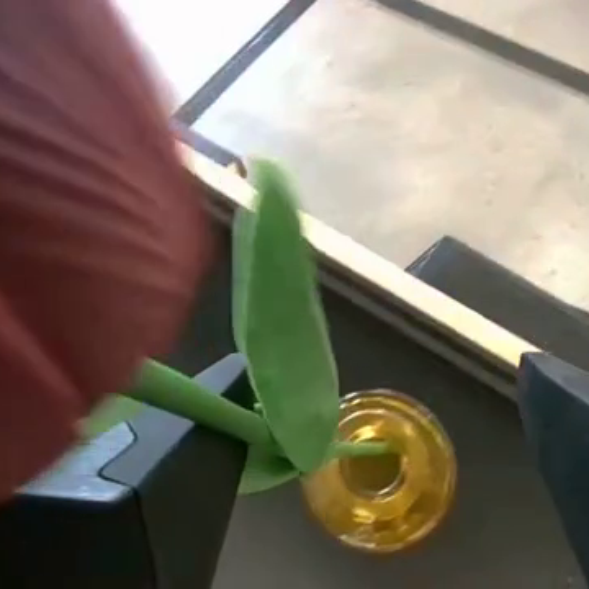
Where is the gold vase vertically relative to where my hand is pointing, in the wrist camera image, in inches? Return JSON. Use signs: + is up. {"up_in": -4.5}
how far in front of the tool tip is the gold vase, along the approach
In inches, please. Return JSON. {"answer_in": 3.7}
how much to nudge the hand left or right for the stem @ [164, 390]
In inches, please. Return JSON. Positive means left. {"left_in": 1.4}
